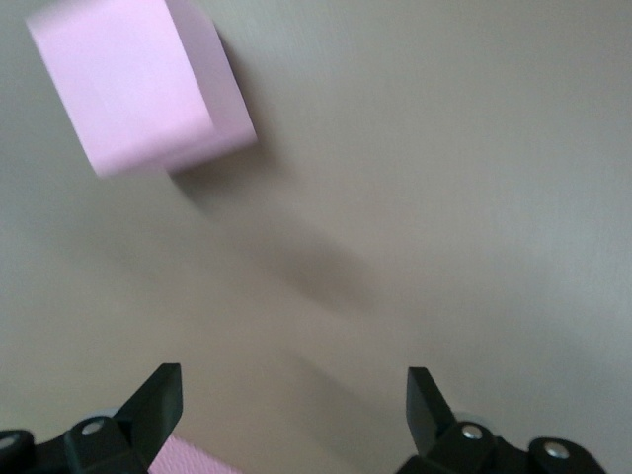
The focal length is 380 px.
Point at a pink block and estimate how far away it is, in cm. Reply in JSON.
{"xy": [139, 68], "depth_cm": 15.1}
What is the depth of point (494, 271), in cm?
20.4
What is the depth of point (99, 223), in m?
0.23
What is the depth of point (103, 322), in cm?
24.9
